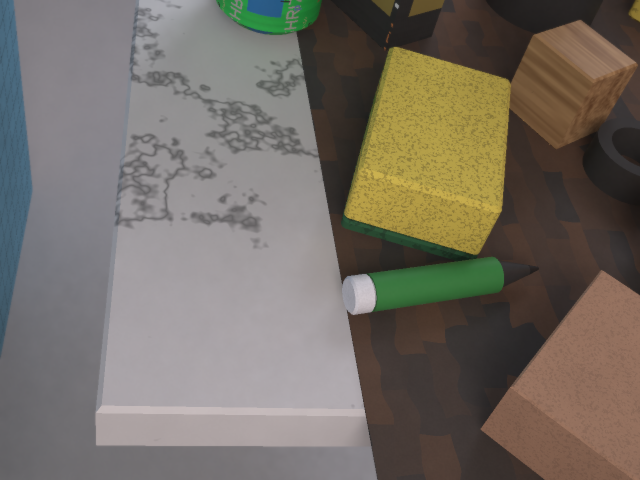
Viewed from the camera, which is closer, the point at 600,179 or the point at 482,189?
the point at 482,189

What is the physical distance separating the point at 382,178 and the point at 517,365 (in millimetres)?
97

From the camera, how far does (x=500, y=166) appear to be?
1.184 ft

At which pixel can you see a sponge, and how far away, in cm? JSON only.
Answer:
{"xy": [431, 157], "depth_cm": 35.6}

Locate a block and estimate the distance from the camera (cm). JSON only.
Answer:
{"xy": [569, 82], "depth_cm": 41.5}

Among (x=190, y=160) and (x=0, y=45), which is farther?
(x=0, y=45)

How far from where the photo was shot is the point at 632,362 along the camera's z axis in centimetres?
30.7

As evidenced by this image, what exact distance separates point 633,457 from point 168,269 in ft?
0.627

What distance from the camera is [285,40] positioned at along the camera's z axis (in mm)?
458

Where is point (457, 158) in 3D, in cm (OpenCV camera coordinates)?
(6.1, -3.6, 35.9)

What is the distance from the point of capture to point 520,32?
0.511 metres

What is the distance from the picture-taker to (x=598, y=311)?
32.1 cm

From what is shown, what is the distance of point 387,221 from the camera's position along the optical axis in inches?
14.17

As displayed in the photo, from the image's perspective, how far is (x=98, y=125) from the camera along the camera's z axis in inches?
67.70

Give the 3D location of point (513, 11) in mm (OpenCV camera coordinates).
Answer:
(122, -144, 511)

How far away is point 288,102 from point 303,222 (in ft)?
0.276

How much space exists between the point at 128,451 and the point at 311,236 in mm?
999

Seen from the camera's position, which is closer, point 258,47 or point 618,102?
point 258,47

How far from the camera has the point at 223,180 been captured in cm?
37.6
